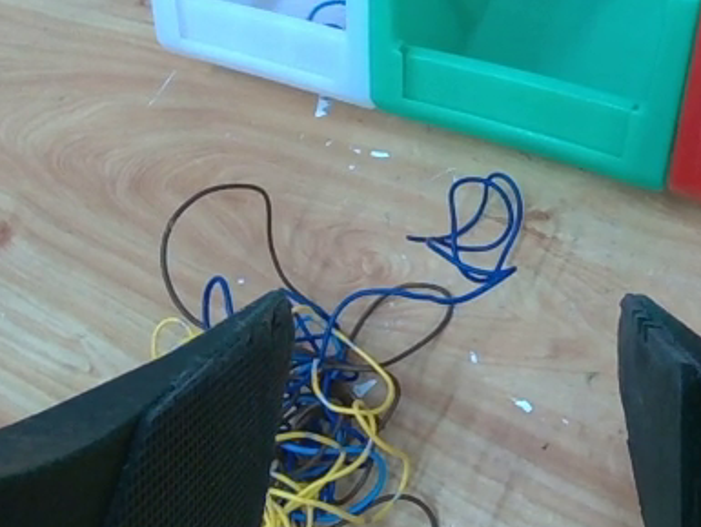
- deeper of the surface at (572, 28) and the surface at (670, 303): surface at (572, 28)
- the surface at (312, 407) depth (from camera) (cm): 30
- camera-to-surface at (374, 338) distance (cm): 31
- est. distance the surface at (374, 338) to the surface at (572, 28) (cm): 15
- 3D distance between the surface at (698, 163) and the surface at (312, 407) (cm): 16
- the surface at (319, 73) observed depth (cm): 32
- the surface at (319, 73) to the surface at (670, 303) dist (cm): 17
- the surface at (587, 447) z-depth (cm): 26
